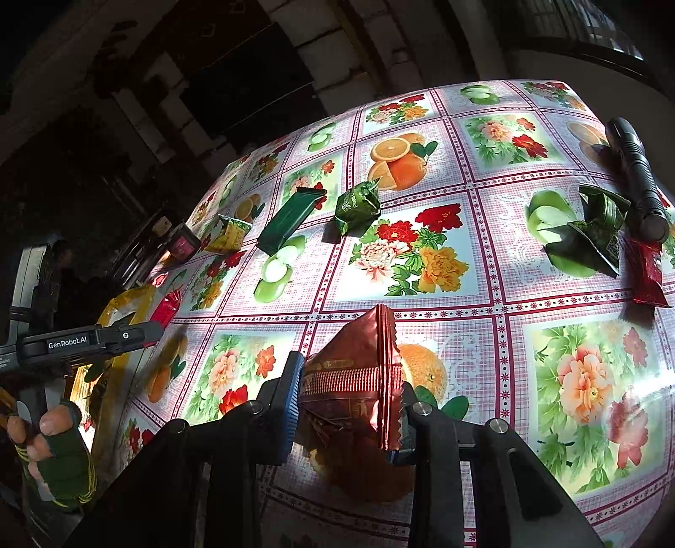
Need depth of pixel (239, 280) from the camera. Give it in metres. It's about 0.275 m away.
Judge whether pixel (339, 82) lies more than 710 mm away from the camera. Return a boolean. True
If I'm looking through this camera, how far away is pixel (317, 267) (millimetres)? Roughly 225 mm.
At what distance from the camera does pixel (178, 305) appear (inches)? 8.4 in from the camera.
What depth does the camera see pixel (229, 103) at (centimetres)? Close to 185.7 cm.
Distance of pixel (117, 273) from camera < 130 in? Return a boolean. True
